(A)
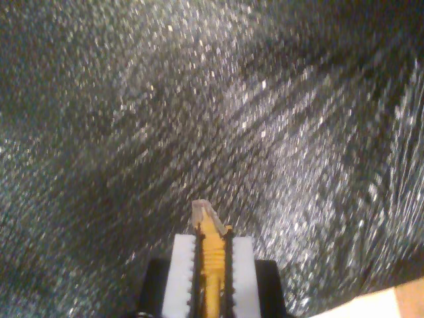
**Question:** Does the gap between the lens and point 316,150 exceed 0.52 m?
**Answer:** Nope.

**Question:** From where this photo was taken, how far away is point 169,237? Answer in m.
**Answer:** 0.324 m.

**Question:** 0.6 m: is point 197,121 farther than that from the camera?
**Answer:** Nope.

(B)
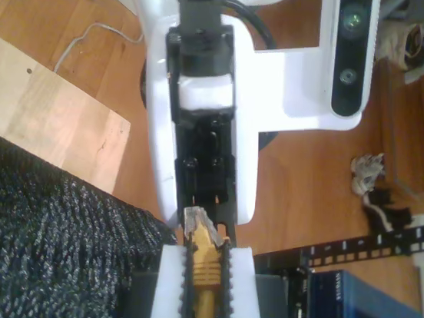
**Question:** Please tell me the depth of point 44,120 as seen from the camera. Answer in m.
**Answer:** 0.680 m.

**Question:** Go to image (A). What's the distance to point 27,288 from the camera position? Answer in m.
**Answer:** 0.330 m.

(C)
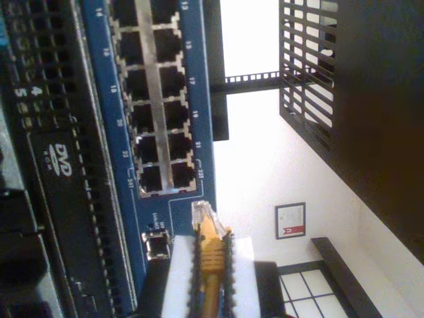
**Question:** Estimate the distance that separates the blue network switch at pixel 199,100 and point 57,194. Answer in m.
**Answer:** 0.068 m.

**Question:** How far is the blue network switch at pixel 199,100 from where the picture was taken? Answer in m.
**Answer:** 0.165 m.

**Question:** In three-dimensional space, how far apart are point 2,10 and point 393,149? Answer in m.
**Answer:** 0.278 m.

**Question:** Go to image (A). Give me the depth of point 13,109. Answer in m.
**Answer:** 0.320 m.

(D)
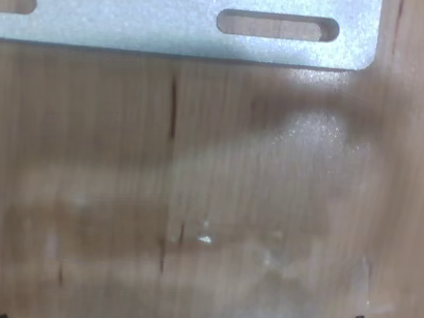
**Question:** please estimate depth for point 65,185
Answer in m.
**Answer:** 0.174 m.

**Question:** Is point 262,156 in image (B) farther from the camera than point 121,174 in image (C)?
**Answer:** Yep.

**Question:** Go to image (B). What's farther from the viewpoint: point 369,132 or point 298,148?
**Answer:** Point 369,132.

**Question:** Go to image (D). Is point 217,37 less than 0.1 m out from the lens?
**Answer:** Nope.

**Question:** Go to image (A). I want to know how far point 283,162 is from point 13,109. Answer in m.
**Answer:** 0.217 m.

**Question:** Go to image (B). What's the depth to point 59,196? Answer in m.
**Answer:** 0.555 m.

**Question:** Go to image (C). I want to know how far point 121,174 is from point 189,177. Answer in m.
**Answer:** 0.029 m.

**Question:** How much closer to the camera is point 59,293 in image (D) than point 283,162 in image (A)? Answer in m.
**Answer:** 0.145 m.

